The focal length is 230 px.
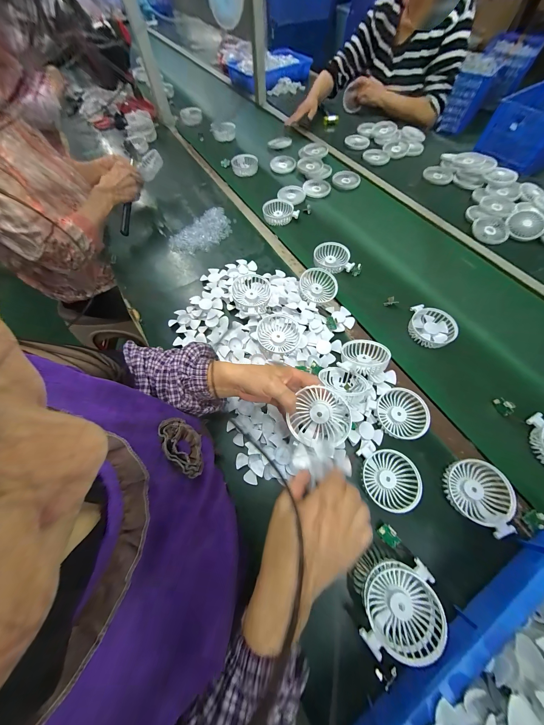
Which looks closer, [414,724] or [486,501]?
[414,724]

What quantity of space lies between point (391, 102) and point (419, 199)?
0.737 m

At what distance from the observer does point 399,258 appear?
642 mm

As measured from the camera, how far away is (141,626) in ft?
0.561

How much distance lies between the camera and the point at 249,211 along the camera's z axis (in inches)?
29.48

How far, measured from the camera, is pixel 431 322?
0.518m

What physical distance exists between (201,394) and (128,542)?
0.660ft

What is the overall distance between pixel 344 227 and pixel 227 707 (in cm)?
91.3

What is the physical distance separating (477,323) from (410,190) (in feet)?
1.856

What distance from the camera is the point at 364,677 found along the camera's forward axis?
1.002 feet

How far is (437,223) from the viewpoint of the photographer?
0.697 m

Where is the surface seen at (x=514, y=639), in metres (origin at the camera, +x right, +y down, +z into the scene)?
(0.268, 0.306, 0.258)

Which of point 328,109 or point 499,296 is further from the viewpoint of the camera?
point 328,109

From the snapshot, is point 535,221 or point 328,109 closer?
point 535,221

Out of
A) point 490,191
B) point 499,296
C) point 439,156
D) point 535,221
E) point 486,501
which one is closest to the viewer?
point 486,501

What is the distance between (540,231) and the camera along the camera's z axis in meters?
0.634

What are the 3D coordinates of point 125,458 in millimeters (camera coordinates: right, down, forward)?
(-130, 85, 208)

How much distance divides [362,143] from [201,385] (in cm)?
115.7

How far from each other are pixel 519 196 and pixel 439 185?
222mm

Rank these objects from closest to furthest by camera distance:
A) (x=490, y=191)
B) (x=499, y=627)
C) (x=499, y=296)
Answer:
1. (x=499, y=627)
2. (x=499, y=296)
3. (x=490, y=191)

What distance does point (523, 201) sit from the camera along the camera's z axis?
27.22 inches

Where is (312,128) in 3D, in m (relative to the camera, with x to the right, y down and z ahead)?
(0.182, -1.049, 1.049)

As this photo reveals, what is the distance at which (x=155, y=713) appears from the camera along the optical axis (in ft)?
0.484
